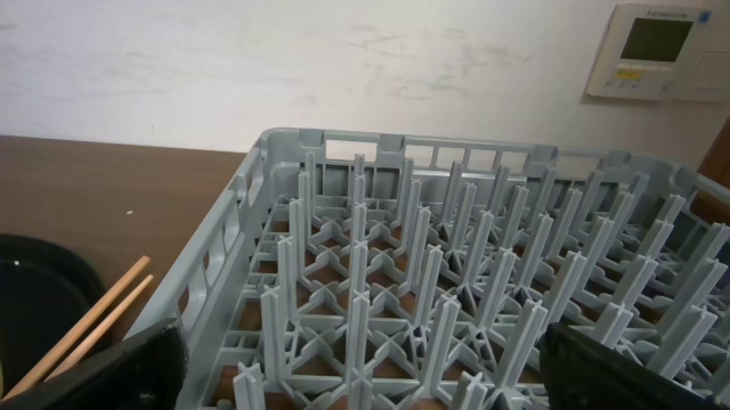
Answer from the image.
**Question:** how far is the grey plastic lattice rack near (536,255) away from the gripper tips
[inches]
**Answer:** ~11.7 inches

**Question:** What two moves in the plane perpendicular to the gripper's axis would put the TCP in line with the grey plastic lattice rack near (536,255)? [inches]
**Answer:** 6.3 inches right, 4.5 inches down

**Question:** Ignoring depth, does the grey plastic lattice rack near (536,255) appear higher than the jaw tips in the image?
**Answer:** yes

